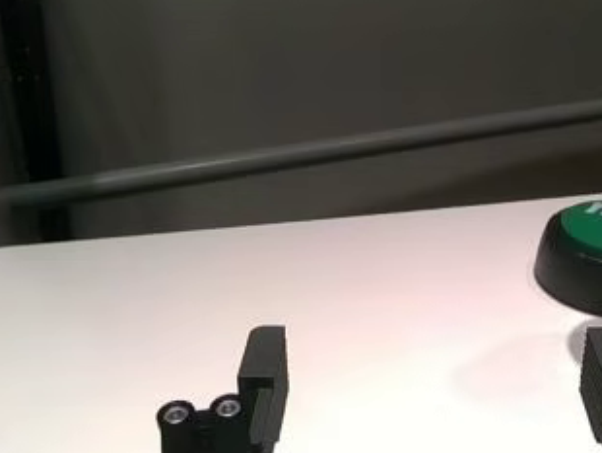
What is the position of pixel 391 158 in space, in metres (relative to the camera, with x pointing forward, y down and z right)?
(0.985, -0.089, 0.118)

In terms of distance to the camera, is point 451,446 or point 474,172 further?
point 474,172

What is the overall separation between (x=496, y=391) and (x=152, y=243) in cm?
23.5

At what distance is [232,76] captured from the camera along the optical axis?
0.874 m

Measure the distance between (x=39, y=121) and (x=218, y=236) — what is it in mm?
462

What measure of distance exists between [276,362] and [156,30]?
0.726 m

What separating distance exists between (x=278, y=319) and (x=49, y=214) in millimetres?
593

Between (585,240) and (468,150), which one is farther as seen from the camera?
(468,150)

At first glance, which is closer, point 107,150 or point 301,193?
point 107,150

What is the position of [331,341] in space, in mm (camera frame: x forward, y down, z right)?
(369, 53, 15)

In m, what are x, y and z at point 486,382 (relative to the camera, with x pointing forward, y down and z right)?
(0.332, 0.067, 0.081)

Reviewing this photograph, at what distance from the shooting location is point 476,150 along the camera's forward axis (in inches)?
39.84

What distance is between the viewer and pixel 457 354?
35.1 cm

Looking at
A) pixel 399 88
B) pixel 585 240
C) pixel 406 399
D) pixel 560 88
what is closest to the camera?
pixel 406 399

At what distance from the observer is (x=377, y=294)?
15.95 inches

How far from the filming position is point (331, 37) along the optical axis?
34.76 inches

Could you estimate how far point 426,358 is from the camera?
35.0 centimetres

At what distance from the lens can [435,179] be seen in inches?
39.98

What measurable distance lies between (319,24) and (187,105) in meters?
0.178

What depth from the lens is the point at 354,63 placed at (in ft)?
2.965

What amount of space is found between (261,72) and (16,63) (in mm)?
258

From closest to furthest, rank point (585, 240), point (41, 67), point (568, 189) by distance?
point (585, 240) < point (41, 67) < point (568, 189)

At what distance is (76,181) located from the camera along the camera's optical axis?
2.215ft
